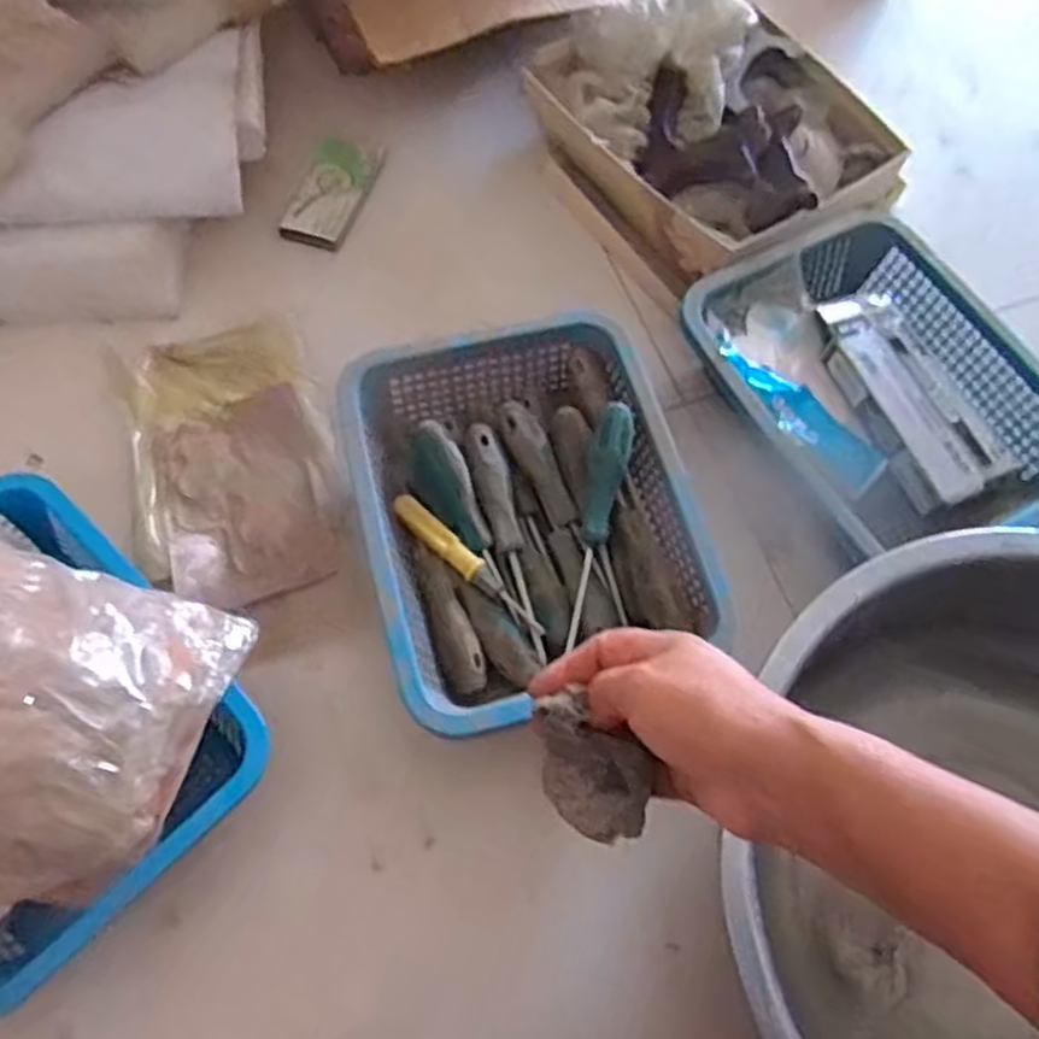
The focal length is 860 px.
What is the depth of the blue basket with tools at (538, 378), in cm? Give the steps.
Endpoints: (433, 342), (526, 722)
Actual size ≈ 27.9 cm
Size in pixels = √((526 − 433)² + (722 − 342)²) = 391 px
Depth = focal length × actual size ÷ size in pixels = 860 × 27.9 ÷ 391 = 61.4 cm
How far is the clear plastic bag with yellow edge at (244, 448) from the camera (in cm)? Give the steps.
Endpoints: (240, 324), (240, 610)
Actual size ≈ 21.7 cm
Size in pixels = 610 − 324 = 286 px
Depth = focal length × actual size ÷ size in pixels = 860 × 21.7 ÷ 286 = 65.3 cm
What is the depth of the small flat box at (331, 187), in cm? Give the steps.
Endpoints: (358, 143), (306, 243)
Actual size ≈ 10.5 cm
Size in pixels = √((358 − 306)² + (243 − 143)²) = 113 px
Depth = focal length × actual size ÷ size in pixels = 860 × 10.5 ÷ 113 = 79.9 cm
